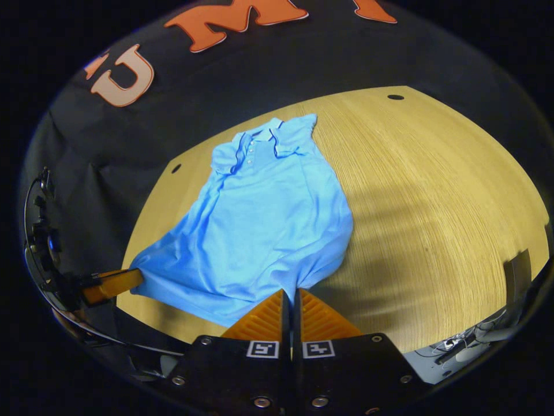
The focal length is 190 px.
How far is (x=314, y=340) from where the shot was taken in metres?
0.070

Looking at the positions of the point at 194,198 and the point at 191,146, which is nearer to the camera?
the point at 194,198

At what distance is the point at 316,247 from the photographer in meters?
0.190

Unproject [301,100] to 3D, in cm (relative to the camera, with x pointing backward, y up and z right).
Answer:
(-55.1, 43.7, 8.1)

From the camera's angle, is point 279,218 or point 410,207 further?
point 279,218

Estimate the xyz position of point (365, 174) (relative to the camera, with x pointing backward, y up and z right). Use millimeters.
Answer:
(-254, 59, 134)

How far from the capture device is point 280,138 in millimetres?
417

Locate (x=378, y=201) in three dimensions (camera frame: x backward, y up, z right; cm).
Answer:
(-21.7, 1.0, 13.3)

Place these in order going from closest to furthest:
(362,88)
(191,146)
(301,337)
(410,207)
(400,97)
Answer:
1. (301,337)
2. (410,207)
3. (400,97)
4. (362,88)
5. (191,146)

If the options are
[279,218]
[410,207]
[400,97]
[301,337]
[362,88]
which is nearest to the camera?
[301,337]

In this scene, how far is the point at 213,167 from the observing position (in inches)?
17.26

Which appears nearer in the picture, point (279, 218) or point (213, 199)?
point (279, 218)

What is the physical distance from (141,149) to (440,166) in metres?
0.996

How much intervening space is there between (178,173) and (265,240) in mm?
524

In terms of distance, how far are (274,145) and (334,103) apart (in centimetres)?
28.0

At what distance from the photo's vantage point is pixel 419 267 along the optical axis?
14.5 centimetres

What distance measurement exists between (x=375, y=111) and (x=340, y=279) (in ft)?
1.438

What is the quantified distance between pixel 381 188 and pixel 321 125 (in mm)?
266

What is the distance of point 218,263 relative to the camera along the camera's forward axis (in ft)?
0.851

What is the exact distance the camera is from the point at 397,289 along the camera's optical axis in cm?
14.4

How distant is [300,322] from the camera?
90 millimetres

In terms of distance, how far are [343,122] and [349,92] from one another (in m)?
0.274

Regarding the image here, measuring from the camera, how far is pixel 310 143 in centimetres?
34.5
